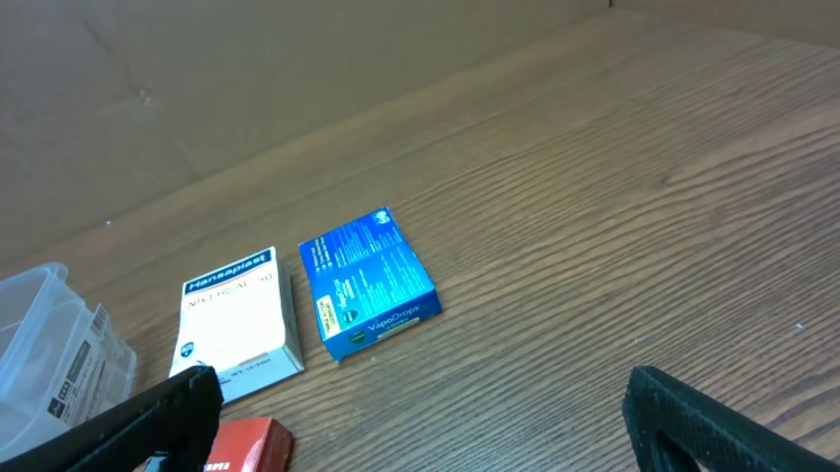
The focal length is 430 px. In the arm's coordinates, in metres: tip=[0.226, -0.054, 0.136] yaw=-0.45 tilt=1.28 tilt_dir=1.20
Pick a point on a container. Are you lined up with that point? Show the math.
Container: at (68, 362)
Where the gripper would land, going straight down: below the image
Error right in the image: about -0.254 m
Error up in the image: about 0.097 m
Image right, in the arm's axes = (cos(yaw), sin(yaw)) = (cos(-0.45), sin(-0.45)) = (0.900, -0.435)
Image up, in the arm's axes = (-sin(yaw), cos(yaw)) = (0.435, 0.900)
Move = error right * image right + error up * image up = -0.254 * (0.900, -0.435) + 0.097 * (0.435, 0.900) = (-0.186, 0.198) m
Target = tip + move = (0.226, -0.054) + (-0.186, 0.198) = (0.040, 0.144) m
Distance to move = sqrt((-0.186)^2 + 0.198^2) = 0.272 m
Lined up (within 0.02 m)? 0.272 >= 0.02, so no
